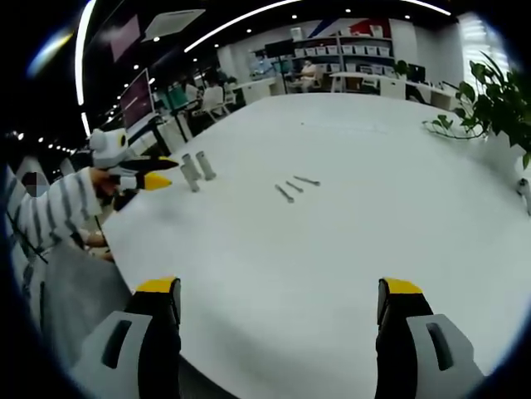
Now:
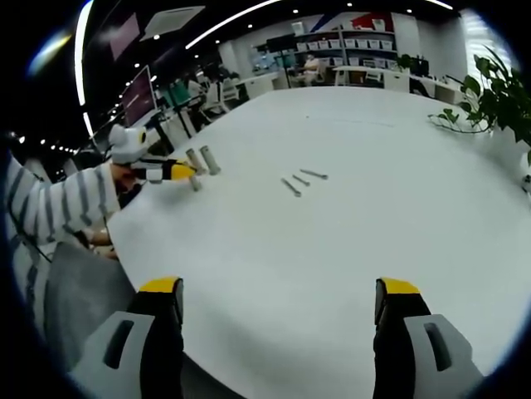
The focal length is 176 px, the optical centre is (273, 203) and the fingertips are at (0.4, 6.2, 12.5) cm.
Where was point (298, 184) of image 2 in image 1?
[291, 190]
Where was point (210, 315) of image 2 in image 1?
[207, 316]
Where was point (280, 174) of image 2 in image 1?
[274, 180]
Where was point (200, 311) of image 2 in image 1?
[197, 312]
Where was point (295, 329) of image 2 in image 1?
[292, 331]
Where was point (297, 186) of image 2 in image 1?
[290, 192]
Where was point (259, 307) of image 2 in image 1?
[255, 309]
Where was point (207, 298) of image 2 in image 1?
[203, 298]
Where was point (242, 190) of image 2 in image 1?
[237, 196]
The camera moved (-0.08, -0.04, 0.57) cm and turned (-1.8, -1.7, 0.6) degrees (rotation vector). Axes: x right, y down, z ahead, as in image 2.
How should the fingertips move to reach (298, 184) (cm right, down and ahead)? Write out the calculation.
In image 1: (291, 190)
Lens distortion: small
With the camera's turn undone = (291, 190) rotated by (1.8, 1.7, -0.6) degrees = (296, 184)
Shift in x = 296 - 298 = -2 px, too small to triangulate
Depth ≈ 27.2 cm
Right of the camera = (x - centre x) × depth / focal length = (298 - 273) × 27.2 / 176 = 3.9 cm
Down from the camera = (y - centre y) × depth / focal length = (184 - 203) × 27.2 / 176 = -2.9 cm
Offset = (right, down, depth) - fingertips = (3.9, -2.9, 27.2) - (0.4, 6.2, 12.5) = (3.5, -9.1, 14.7) cm
Between the fingers? no
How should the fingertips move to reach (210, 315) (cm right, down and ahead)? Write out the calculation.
In image 1: (207, 316)
Lens distortion: too large to triangulate
Depth ≈ 15.5 cm
Right of the camera ≈ -6.9 cm
Down from the camera ≈ 12.3 cm
Offset = (right, down, depth) - fingertips = (-6.9, 12.3, 15.5) - (0.4, 6.2, 12.5) = (-7.3, 6.1, 3.0) cm
Between the fingers? no
